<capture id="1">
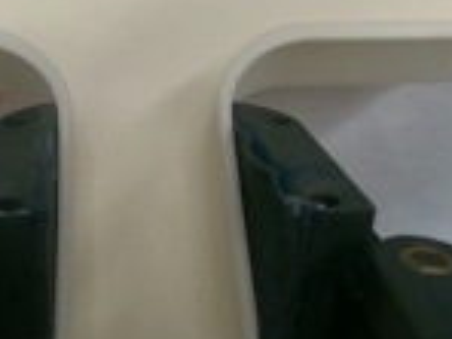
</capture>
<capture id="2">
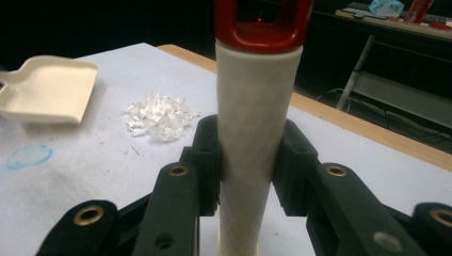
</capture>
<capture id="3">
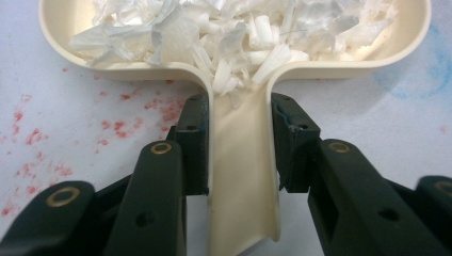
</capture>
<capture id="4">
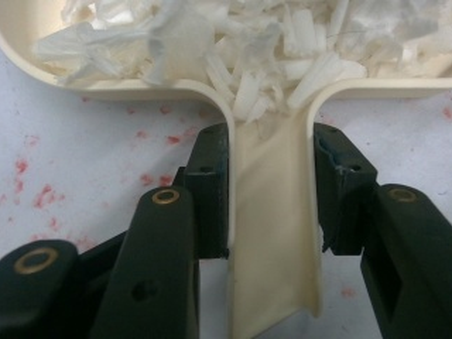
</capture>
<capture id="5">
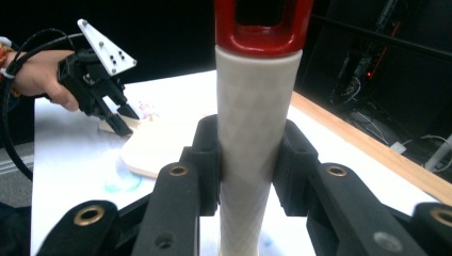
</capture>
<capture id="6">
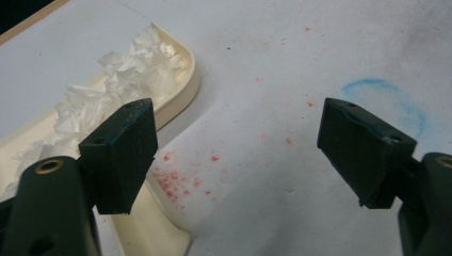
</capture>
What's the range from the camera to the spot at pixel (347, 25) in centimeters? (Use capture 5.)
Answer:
109.3
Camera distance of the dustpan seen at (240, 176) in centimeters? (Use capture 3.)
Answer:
9.5
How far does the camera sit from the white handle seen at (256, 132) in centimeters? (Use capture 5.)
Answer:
7.7
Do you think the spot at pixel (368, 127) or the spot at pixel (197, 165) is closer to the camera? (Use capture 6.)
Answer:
spot at pixel (368, 127)
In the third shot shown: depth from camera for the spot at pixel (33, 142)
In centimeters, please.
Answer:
11.6
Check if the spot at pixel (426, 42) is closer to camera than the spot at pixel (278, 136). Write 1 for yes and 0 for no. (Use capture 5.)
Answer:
0
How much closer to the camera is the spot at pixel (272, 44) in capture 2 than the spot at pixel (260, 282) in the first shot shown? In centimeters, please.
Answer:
2.1
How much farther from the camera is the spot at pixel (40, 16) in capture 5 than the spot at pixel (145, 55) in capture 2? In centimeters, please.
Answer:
24.3
